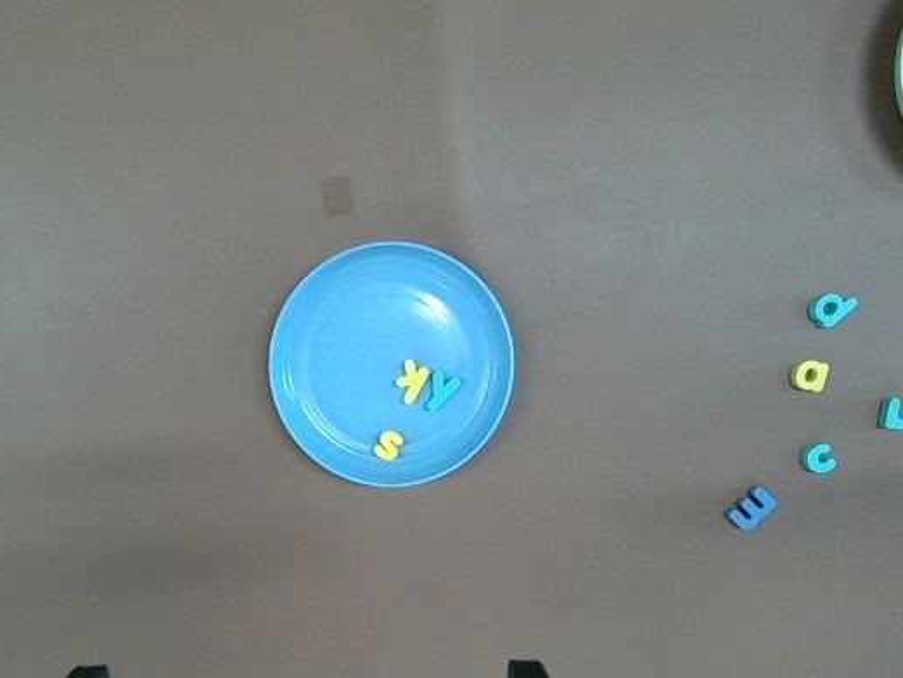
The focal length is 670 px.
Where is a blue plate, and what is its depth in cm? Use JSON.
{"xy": [352, 346], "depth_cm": 55.6}
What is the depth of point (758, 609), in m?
0.591
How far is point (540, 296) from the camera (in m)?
0.554
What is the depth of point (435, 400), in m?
0.559
